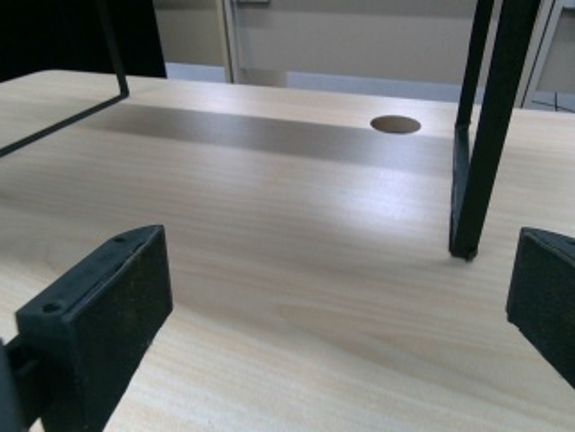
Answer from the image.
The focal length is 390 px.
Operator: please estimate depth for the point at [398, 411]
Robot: 17.9 cm
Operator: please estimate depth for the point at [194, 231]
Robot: 29.9 cm
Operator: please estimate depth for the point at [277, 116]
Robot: 49.7 cm
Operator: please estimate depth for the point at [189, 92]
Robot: 57.4 cm
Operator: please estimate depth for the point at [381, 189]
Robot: 34.6 cm
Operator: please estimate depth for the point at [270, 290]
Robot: 24.6 cm
